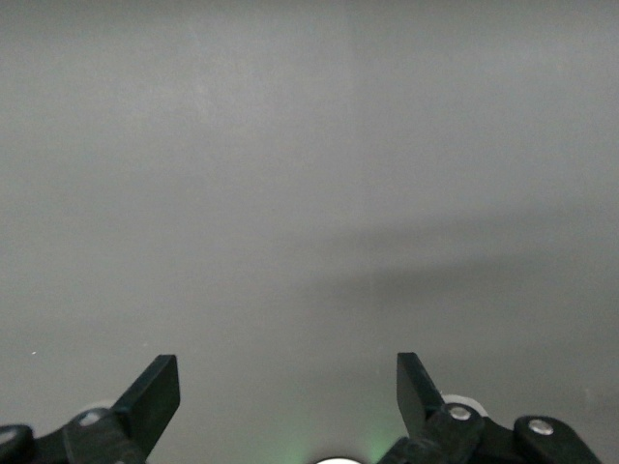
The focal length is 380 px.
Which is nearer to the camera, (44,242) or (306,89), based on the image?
(306,89)

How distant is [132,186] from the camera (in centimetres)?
55.4

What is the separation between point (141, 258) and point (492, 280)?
0.551 metres

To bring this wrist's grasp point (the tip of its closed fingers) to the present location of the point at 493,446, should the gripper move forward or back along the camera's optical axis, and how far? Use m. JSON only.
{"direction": "back", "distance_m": 0.065}

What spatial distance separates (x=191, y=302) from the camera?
0.597 m

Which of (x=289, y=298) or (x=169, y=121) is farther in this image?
(x=289, y=298)

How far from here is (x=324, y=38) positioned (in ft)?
1.656

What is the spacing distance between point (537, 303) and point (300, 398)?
420mm

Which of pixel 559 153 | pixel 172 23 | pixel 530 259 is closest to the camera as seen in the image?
pixel 172 23

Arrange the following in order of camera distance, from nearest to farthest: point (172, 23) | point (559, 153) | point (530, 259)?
1. point (172, 23)
2. point (559, 153)
3. point (530, 259)

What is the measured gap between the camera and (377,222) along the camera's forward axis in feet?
1.857

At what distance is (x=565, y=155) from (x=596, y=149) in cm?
4.4

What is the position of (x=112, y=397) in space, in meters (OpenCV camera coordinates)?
(-0.344, 0.278, 0.640)

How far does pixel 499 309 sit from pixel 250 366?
16.39 inches

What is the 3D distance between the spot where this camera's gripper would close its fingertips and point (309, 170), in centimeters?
41.5

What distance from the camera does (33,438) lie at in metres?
0.102

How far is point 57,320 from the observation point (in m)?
0.604

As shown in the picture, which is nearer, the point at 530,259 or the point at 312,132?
the point at 312,132

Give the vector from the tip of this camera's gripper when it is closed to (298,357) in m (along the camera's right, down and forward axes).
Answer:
(-0.013, 0.138, 0.456)

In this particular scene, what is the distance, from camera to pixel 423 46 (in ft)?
1.664

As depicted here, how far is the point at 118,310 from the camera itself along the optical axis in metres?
0.601

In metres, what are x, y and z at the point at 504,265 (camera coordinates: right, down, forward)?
(0.299, 0.046, 0.582)

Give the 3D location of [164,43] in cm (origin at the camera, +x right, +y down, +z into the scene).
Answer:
(-20.1, -26.4, 50.7)

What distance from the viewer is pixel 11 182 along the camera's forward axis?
1.810ft

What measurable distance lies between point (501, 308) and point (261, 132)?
0.464m

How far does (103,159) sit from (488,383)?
2.333ft

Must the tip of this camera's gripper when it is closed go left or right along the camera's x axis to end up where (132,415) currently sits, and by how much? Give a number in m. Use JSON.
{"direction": "left", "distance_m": 0.045}
